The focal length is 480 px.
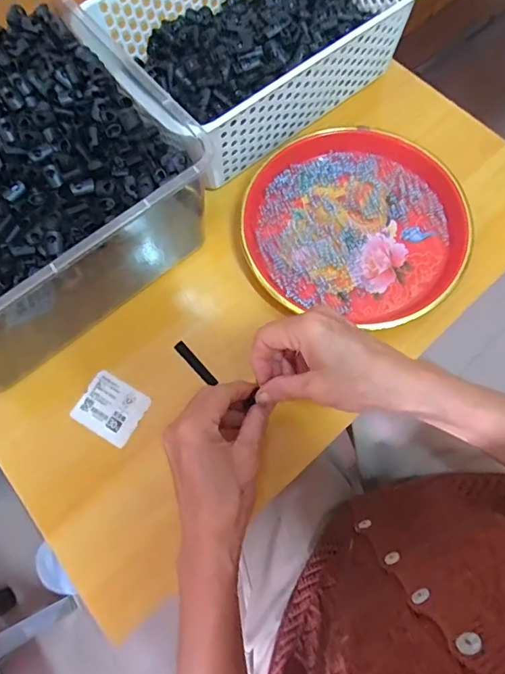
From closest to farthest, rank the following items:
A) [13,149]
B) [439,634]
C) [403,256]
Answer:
[439,634]
[13,149]
[403,256]

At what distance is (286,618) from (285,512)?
0.268ft

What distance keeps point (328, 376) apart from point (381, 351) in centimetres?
4.0

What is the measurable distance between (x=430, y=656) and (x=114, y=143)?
1.405ft

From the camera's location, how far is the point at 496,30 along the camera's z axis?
37.54 inches

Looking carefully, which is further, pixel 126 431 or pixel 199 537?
pixel 126 431

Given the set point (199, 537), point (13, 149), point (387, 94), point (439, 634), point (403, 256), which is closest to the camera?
point (439, 634)

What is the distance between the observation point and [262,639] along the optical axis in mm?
457

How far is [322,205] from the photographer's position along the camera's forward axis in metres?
0.483

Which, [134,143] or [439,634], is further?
[134,143]

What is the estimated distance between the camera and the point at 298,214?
0.483 m

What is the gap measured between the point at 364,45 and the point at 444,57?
0.804m

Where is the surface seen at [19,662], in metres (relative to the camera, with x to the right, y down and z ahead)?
(-0.367, 0.510, 0.820)

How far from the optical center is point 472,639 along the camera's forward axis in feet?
0.785

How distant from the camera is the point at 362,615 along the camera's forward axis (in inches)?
12.99

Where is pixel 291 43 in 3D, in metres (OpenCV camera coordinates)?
(0.042, -0.313, 0.477)

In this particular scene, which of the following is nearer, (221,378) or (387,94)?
(221,378)

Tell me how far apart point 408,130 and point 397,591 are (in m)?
0.488

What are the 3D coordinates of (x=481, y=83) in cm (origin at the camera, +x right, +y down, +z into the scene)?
(54.3, -60.1, 105.8)

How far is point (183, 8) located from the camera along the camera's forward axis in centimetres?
49.5

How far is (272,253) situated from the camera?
471 mm

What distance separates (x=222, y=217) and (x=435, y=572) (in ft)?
1.187

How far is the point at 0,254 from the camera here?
41.4 cm
